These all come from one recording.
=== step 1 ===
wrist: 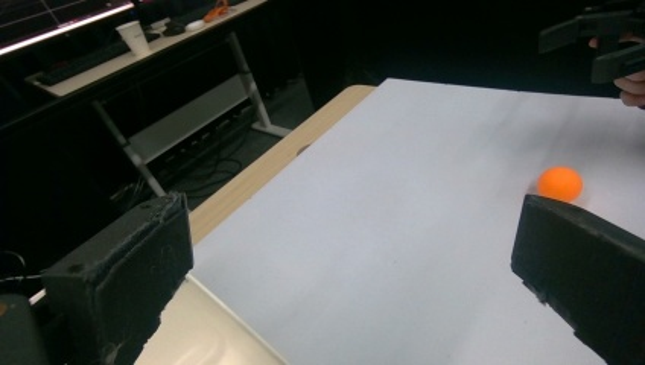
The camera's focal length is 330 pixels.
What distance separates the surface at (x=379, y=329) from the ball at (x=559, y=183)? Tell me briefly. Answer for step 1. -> About 241 mm apart.
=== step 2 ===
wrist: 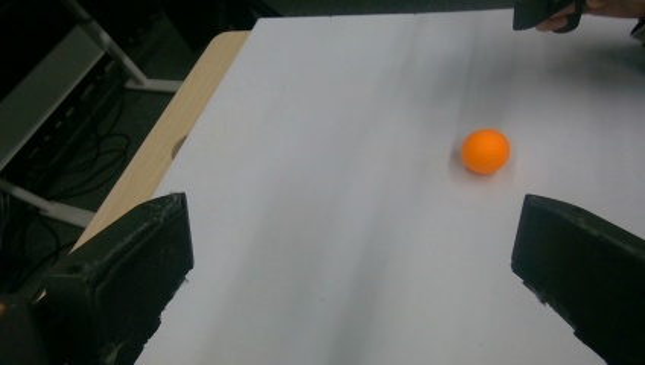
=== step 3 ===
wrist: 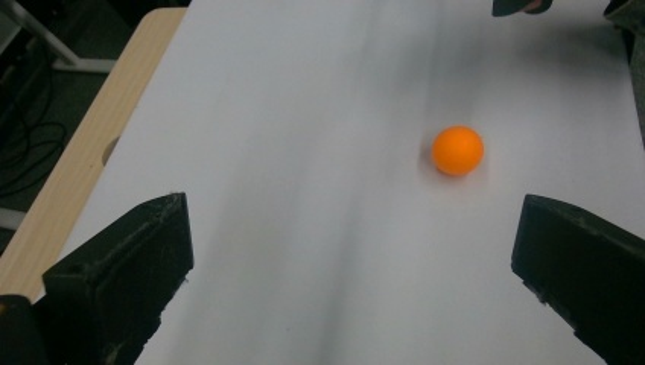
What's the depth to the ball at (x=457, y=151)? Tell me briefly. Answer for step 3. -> About 258 mm.
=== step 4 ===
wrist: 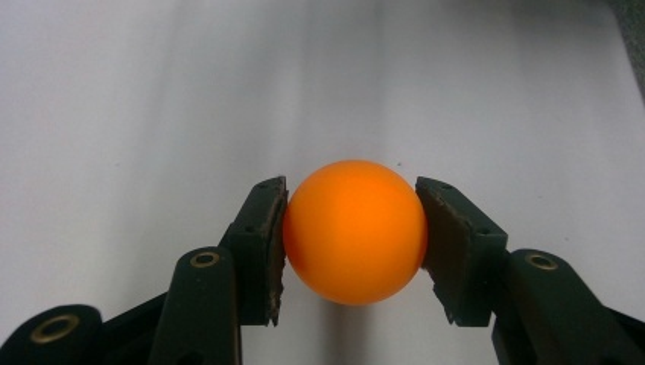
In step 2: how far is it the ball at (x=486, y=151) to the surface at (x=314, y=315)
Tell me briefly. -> approx 206 mm
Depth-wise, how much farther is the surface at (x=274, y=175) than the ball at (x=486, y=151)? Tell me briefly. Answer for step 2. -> by 88 mm
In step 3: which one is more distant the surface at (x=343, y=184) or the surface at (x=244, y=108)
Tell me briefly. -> Looks like the surface at (x=244, y=108).
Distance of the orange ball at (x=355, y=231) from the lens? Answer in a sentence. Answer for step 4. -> It's roughly 69 mm from the lens.
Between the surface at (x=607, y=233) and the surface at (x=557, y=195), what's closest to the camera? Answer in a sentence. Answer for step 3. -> It looks like the surface at (x=607, y=233) is nearer.
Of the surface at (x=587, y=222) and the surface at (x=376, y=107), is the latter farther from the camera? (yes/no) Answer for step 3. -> Yes.
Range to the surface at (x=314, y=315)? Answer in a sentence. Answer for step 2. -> I'd estimate 284 mm.
